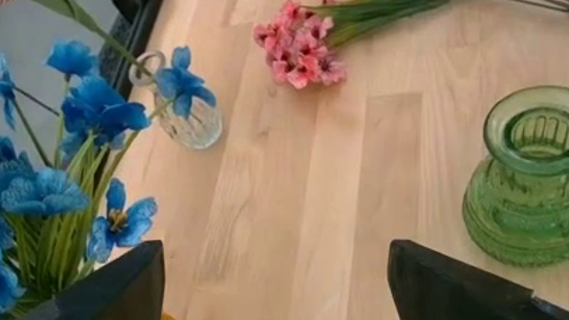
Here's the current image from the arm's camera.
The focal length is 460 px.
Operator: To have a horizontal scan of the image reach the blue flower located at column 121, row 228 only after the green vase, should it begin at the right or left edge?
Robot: Right
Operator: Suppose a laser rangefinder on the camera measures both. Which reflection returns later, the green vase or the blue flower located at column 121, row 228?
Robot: The green vase
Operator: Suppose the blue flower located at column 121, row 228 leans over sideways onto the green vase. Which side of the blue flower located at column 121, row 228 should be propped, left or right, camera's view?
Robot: Right
